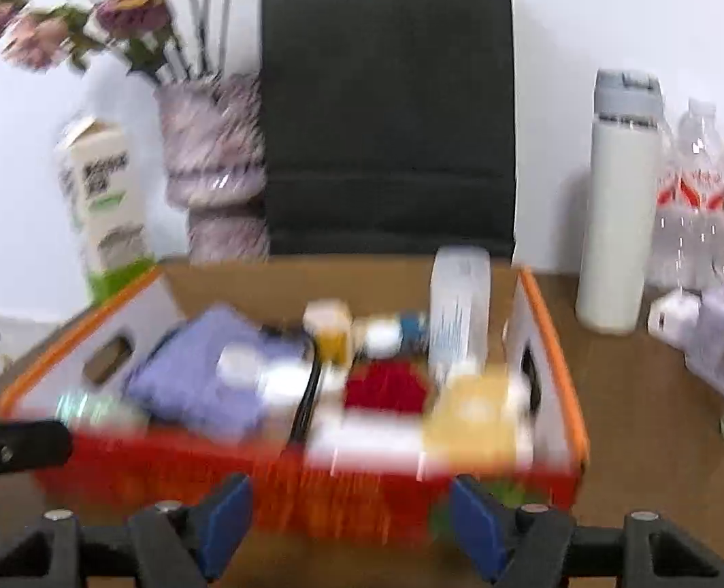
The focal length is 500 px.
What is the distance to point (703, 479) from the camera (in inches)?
10.02

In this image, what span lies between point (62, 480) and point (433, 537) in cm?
22.3

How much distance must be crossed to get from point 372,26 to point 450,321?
0.947ft

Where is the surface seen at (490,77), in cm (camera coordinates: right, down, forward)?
(11.2, -19.2, 40.7)

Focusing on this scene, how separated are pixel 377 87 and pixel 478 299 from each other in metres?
0.235

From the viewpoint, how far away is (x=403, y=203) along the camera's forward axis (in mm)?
485

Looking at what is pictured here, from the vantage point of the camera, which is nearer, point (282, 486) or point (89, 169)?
point (282, 486)

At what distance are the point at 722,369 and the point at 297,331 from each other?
0.360 m

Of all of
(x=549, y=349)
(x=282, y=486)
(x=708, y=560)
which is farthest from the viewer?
(x=549, y=349)

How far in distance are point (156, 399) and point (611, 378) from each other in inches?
13.18

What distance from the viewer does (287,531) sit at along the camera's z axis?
0.237 m

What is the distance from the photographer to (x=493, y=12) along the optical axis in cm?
38.2

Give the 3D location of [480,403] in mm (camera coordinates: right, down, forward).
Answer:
(63, 57, 261)

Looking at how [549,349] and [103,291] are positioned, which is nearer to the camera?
[549,349]

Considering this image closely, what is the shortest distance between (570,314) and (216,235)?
0.389m

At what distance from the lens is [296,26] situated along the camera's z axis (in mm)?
447

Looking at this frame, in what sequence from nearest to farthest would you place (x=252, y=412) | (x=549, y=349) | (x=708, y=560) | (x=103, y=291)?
(x=708, y=560)
(x=549, y=349)
(x=252, y=412)
(x=103, y=291)

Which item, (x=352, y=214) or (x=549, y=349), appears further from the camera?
(x=352, y=214)

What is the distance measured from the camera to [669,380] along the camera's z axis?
0.355 m

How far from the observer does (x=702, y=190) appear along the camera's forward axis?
0.434 meters

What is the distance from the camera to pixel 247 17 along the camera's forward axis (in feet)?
1.730

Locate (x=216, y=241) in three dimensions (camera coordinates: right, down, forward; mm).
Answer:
(-166, -62, 564)

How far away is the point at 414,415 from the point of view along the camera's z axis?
305 mm
